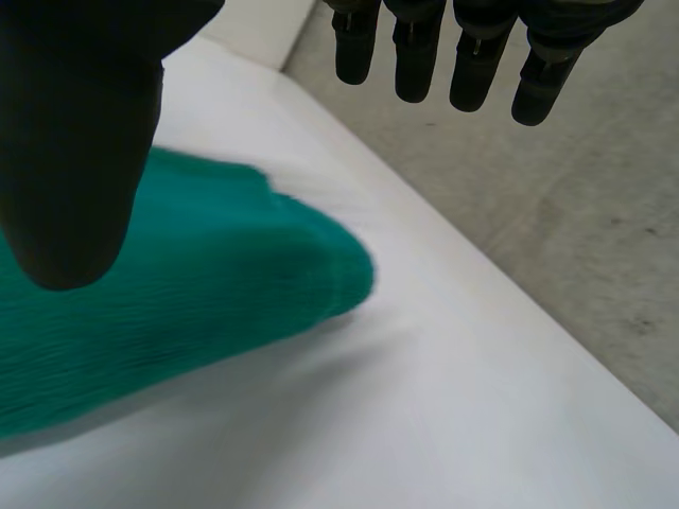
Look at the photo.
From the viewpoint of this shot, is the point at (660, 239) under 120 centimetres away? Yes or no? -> yes
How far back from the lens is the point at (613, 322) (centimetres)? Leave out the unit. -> 55.5
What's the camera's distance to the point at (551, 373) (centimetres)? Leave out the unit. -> 44.0
